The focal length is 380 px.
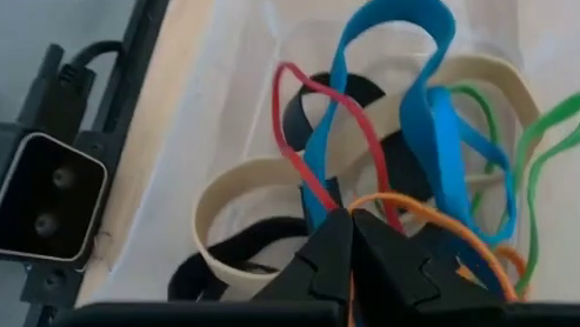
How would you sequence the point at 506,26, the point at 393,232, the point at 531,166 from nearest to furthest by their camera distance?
the point at 393,232, the point at 531,166, the point at 506,26

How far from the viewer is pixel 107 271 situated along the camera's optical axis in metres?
0.167

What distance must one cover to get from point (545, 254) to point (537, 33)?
10.7 cm

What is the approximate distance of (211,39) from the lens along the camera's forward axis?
20.0 cm

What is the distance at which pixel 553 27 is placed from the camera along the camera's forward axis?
7.00 inches

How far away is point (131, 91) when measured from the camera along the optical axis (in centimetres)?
19.6

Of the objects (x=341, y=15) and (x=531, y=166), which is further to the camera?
(x=341, y=15)

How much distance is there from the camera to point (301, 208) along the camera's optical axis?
0.164 meters

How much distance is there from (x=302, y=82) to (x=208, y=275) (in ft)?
0.305

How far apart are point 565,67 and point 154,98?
19.9 centimetres

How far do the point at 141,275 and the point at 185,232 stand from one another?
0.025 m

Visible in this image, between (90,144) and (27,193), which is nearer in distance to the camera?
(27,193)

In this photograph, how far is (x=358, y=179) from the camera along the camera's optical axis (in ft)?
0.510

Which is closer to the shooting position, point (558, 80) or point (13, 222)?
point (13, 222)

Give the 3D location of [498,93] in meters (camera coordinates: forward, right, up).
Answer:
(0.165, 0.094, 0.032)

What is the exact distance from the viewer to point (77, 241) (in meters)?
0.161

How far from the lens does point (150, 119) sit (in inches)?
7.42

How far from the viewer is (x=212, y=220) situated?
0.159 m

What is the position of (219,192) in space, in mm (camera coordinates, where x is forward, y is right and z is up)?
(158, -29, -12)

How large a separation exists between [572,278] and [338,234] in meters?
0.118

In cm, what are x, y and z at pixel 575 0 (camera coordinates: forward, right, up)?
(18.1, 14.5, 8.2)

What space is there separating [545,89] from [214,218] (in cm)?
16.0

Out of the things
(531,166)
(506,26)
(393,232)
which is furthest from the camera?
(506,26)
